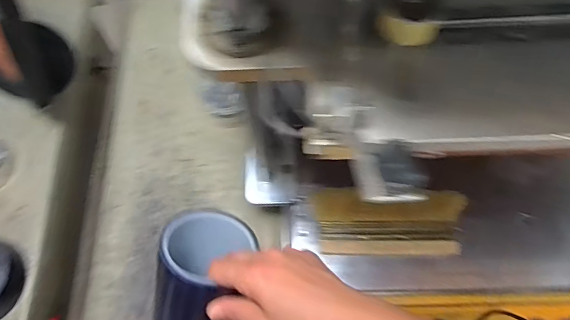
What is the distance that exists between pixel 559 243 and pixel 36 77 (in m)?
0.834

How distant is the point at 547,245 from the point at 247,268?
487mm

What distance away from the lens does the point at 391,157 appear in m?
0.214

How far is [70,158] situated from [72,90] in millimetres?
142

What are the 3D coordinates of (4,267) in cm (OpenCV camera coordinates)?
(-41.0, 15.7, 57.4)

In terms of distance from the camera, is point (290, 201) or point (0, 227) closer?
point (290, 201)

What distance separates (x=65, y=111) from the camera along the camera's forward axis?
0.720m

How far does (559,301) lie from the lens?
519 mm

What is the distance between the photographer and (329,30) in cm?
29.3

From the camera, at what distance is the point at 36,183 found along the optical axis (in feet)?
2.202

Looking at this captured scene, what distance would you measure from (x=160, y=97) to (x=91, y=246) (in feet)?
0.930

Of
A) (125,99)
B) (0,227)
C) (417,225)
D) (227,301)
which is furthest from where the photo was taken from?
(125,99)

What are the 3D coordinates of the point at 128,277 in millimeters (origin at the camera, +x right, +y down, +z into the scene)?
(-248, 187, 631)

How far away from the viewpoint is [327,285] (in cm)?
29.9

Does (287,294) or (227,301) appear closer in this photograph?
(287,294)

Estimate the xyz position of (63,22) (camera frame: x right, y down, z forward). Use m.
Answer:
(-0.423, -0.262, 0.765)

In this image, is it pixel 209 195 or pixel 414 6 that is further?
pixel 209 195

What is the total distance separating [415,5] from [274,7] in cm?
9.5

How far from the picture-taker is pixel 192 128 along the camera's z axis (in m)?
0.717

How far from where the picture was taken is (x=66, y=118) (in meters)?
0.723

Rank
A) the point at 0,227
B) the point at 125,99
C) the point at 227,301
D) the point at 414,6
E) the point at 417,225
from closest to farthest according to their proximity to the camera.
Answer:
the point at 414,6, the point at 227,301, the point at 417,225, the point at 0,227, the point at 125,99

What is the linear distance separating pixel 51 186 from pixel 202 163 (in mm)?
262

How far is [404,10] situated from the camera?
0.889 feet
